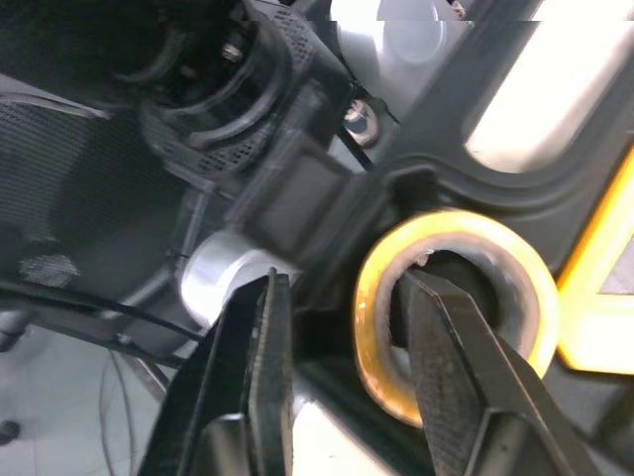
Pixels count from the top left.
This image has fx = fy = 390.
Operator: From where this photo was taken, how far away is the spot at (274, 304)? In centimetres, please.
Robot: 8 centimetres
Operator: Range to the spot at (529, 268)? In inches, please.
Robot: 3 inches
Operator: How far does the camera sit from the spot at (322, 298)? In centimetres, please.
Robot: 10 centimetres
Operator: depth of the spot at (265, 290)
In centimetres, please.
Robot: 8 centimetres
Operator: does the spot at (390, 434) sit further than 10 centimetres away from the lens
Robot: no
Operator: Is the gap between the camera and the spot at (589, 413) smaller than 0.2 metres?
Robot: yes
